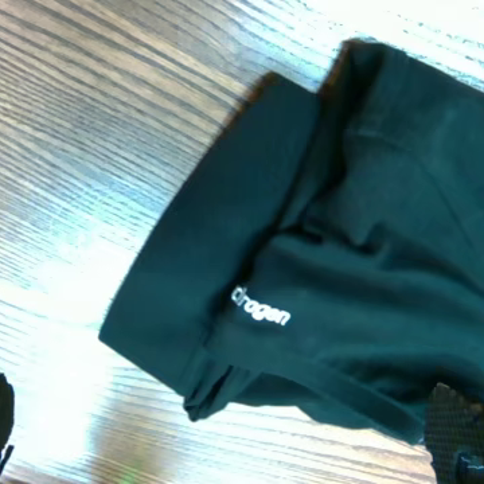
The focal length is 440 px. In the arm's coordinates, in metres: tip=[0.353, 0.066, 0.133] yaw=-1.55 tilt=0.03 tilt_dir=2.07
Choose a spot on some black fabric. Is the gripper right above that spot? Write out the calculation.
Black fabric: pixel (379, 206)
Spot straight below the gripper: (229, 182)
Error right in the picture ≈ 0.071 m
Error up in the picture ≈ -0.002 m
Picture right, in the arm's axes = (cos(yaw), sin(yaw)) = (cos(-1.55), sin(-1.55)) = (0.021, -1.000)
Picture up, in the arm's axes = (-sin(yaw), cos(yaw)) = (1.000, 0.021)
Move = error right · picture right + error up · picture up = 0.071 · (0.021, -1.000) + (-0.002) · (1.000, 0.021) = (-0.001, -0.071) m
New position = tip + move = (0.353, 0.066) + (-0.001, -0.071) = (0.352, -0.005) m
Length of the move = √((-0.001)² + (-0.071)²) = 0.071 m
Lined up (within 0.02 m)? 0.071 ≥ 0.02, so no
